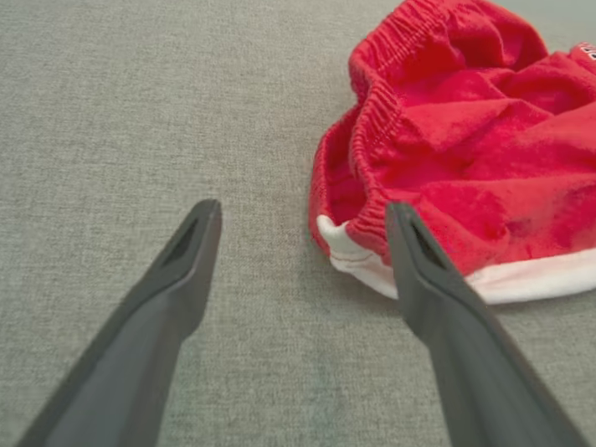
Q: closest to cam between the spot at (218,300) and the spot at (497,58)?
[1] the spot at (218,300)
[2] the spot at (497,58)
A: 1
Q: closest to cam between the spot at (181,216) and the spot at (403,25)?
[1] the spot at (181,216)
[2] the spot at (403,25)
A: 1
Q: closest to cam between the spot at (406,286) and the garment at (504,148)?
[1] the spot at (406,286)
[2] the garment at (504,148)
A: 1
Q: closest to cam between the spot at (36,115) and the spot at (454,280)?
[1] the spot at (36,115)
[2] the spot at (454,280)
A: 2
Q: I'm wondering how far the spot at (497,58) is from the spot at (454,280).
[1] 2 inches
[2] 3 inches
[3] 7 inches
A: 3
